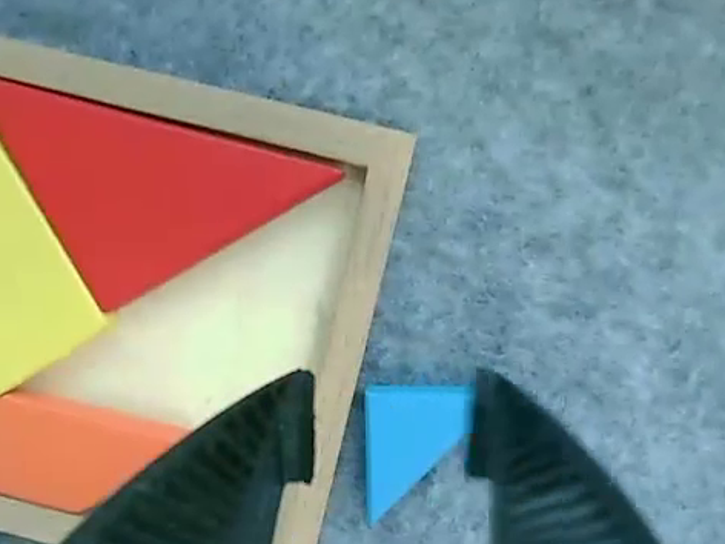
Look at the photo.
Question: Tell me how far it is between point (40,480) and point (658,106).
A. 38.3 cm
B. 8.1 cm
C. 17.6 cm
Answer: C

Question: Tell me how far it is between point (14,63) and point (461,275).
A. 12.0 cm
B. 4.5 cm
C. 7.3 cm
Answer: A

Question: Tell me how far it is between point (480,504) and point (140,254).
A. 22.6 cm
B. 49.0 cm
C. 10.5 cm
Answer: C

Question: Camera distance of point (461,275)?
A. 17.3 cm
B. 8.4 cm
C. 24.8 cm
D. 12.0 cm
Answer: A

